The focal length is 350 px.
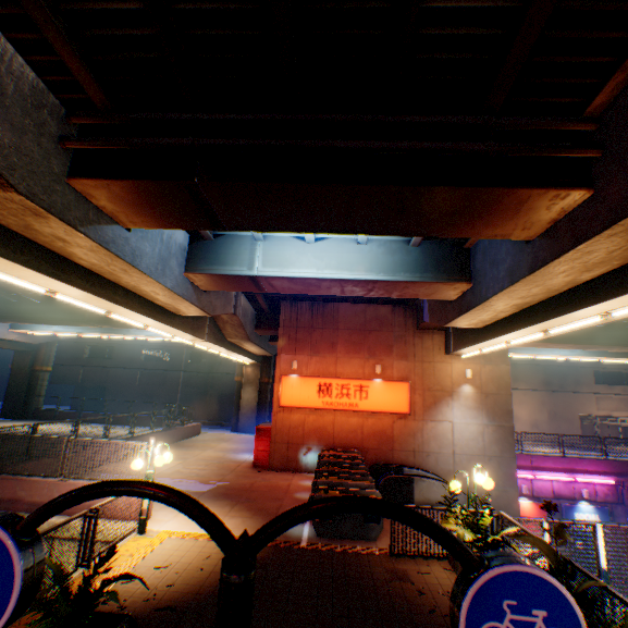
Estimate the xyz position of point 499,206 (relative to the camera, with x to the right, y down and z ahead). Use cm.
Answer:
(362, -211, 678)

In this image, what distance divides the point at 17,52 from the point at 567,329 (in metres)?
14.2

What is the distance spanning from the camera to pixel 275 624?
6.04m

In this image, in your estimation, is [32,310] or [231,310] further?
[32,310]

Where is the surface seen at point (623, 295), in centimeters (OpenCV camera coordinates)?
(635, -38, 712)

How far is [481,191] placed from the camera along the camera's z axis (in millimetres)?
6317

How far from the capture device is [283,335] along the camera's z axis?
19.1 metres

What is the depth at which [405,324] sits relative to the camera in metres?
18.9

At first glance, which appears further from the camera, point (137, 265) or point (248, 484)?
point (248, 484)

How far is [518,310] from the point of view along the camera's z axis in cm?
1114

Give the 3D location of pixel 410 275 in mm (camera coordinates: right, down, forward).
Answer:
(3220, -1272, 11536)

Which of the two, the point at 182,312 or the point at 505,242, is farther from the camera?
the point at 182,312

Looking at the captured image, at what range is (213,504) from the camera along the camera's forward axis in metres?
11.9

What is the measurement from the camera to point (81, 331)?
29.1 meters

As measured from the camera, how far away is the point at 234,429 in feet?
103

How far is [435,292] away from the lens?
12.5 metres

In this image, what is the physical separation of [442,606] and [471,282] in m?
8.54

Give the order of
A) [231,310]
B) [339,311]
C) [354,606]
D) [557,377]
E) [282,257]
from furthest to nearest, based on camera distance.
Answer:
1. [557,377]
2. [339,311]
3. [231,310]
4. [282,257]
5. [354,606]

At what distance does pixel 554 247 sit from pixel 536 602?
7.26m

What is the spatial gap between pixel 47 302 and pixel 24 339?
10406mm

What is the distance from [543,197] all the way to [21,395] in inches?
1659

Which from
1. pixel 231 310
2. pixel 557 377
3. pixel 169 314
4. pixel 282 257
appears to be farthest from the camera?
pixel 557 377

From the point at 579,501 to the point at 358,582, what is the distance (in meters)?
20.1
